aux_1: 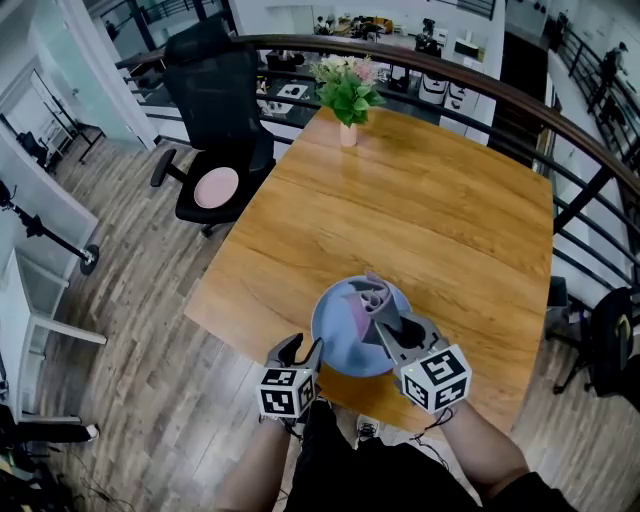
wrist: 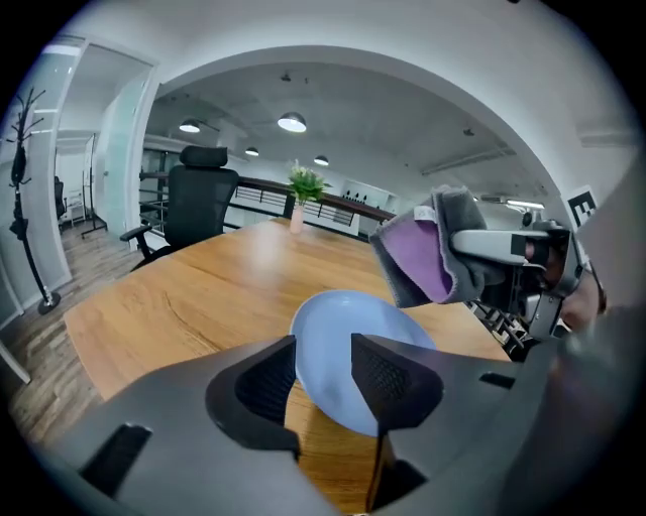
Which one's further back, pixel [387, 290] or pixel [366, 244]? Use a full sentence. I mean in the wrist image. Comparing pixel [366, 244] and pixel [387, 290], the more distant object is pixel [366, 244].
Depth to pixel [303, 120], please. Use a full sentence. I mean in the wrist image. Along the camera's viewing axis, pixel [303, 120] is 2.103 m out.
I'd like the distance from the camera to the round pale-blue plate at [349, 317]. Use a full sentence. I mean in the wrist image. The depth of the round pale-blue plate at [349, 317] is 0.275 m.
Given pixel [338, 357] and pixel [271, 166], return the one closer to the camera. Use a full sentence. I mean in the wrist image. Between pixel [271, 166] and pixel [338, 357], the nearer to the camera turns out to be pixel [338, 357].
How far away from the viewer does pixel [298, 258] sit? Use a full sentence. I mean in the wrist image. Seen from the camera, pixel [298, 258] lies at a depth of 0.464 m.
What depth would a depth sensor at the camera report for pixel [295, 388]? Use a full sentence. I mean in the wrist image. The camera is separated from pixel [295, 388] by 0.145 m.
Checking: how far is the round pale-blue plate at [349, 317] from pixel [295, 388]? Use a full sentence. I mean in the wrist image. The round pale-blue plate at [349, 317] and pixel [295, 388] are 0.160 m apart.
